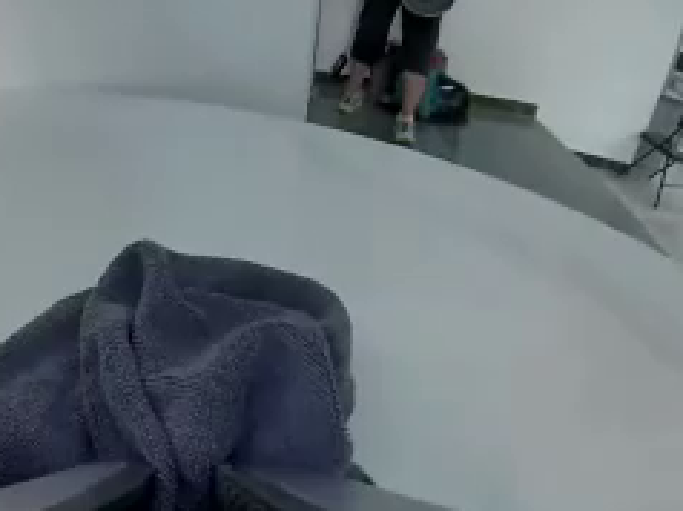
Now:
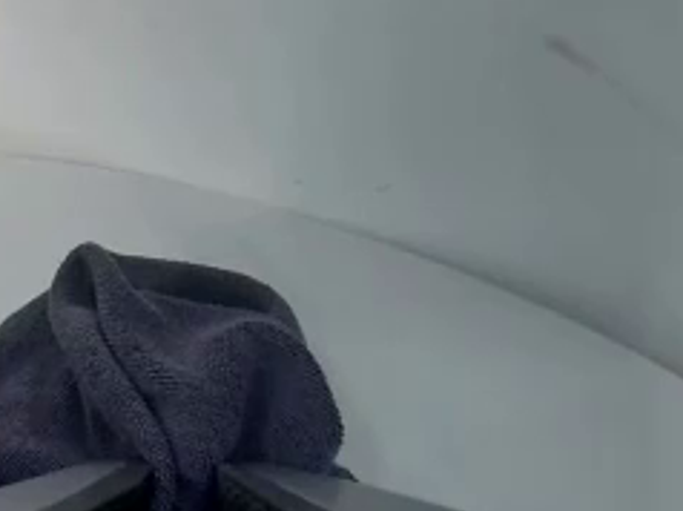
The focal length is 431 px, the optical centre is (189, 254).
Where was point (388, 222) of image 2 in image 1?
[56, 79]
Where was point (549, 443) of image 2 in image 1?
[110, 128]
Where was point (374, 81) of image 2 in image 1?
[29, 11]
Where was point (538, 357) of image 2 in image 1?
[119, 109]
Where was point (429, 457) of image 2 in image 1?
[51, 139]
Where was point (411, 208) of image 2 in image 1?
[63, 68]
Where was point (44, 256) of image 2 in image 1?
out of view
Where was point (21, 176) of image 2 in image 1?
out of view
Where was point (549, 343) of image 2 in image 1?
[128, 105]
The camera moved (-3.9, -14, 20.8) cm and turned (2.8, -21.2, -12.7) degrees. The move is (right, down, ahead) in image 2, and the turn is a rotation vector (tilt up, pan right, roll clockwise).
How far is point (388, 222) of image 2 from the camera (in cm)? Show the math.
Same point in image 1: (56, 79)
Lens distortion: too large to triangulate
Depth: about 19.9 cm
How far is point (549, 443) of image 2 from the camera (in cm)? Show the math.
Same point in image 1: (110, 128)
Lens distortion: too large to triangulate
Depth: about 11.1 cm
